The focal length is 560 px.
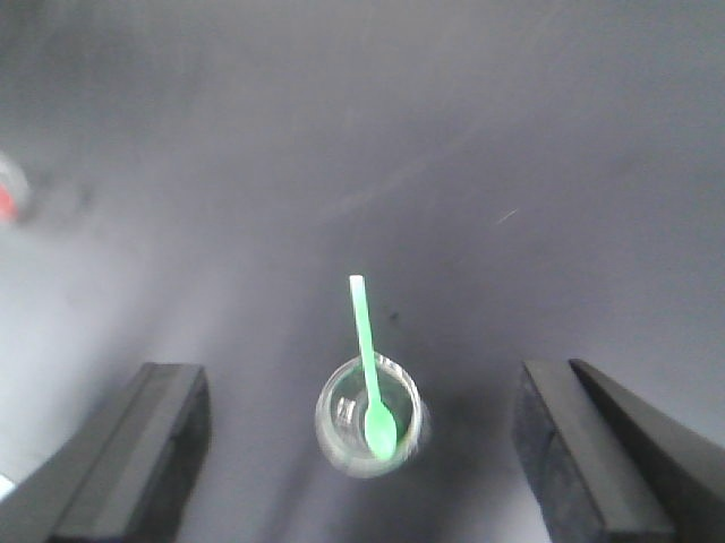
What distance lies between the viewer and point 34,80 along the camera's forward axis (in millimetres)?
474

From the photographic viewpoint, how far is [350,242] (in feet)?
1.15

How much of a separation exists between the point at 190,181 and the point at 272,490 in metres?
0.21

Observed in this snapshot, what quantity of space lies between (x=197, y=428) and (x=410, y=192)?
0.27 meters

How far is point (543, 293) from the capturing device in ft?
1.02

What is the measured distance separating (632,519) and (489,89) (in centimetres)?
33.5

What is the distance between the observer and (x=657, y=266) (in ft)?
0.99

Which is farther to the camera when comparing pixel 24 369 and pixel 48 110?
pixel 48 110

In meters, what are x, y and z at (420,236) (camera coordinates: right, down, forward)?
(0.037, -0.010, 0.340)

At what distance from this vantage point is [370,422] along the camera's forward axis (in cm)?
24.3

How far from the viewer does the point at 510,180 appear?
34.1 cm

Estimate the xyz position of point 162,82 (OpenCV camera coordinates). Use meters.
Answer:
(-0.153, -0.134, 0.440)

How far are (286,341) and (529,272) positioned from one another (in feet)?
0.48

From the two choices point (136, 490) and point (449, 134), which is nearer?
point (136, 490)

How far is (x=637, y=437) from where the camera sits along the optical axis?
0.08 meters

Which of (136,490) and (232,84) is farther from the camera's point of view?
(232,84)

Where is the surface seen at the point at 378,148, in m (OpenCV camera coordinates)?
(0.013, -0.070, 0.371)

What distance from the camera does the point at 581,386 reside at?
0.329 feet

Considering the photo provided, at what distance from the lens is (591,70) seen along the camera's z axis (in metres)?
0.36

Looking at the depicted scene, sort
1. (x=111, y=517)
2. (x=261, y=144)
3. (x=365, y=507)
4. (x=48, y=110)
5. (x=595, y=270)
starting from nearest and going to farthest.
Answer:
(x=111, y=517), (x=365, y=507), (x=595, y=270), (x=261, y=144), (x=48, y=110)

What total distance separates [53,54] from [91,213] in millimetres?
173

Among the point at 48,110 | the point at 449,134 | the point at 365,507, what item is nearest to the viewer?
the point at 365,507

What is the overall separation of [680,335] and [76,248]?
0.38 m
